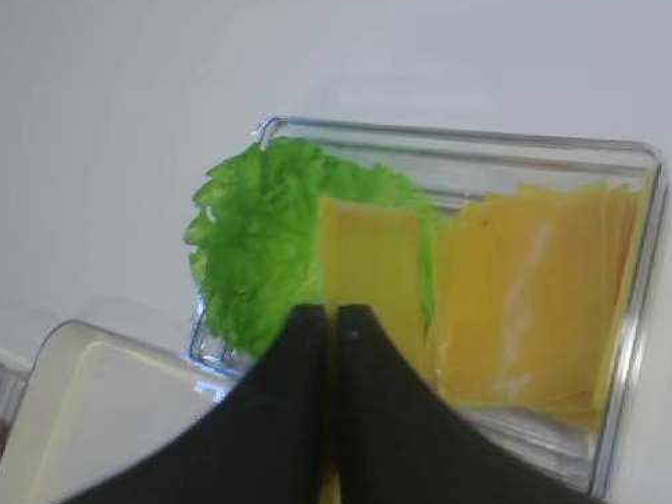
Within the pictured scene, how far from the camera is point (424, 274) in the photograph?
0.314m

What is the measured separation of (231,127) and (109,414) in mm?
208

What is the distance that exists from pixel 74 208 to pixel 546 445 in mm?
397

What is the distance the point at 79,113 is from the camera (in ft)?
1.818

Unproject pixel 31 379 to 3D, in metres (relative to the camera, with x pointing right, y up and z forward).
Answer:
(-0.201, -0.084, 0.440)

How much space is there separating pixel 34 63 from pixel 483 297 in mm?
518

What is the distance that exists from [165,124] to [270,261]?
0.212 m

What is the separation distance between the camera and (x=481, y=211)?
0.308m

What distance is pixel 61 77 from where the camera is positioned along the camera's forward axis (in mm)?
585

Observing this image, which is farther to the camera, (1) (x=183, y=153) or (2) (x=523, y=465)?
(1) (x=183, y=153)

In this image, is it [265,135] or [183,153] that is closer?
[265,135]

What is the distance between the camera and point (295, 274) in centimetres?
33.9

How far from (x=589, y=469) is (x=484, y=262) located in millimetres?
92

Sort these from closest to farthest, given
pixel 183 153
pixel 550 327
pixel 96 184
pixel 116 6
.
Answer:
pixel 550 327
pixel 183 153
pixel 96 184
pixel 116 6

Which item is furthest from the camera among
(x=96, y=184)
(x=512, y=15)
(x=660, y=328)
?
(x=96, y=184)

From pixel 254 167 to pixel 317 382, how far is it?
0.788 feet

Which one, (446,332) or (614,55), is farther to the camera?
(614,55)

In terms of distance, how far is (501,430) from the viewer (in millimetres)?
287

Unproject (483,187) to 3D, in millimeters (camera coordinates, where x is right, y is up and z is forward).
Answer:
(71, 31, 315)

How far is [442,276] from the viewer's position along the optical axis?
12.05 inches

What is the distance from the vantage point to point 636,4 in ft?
1.098

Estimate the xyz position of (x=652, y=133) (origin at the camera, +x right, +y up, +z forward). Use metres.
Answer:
(0.151, 0.057, 0.313)

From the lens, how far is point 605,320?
234mm
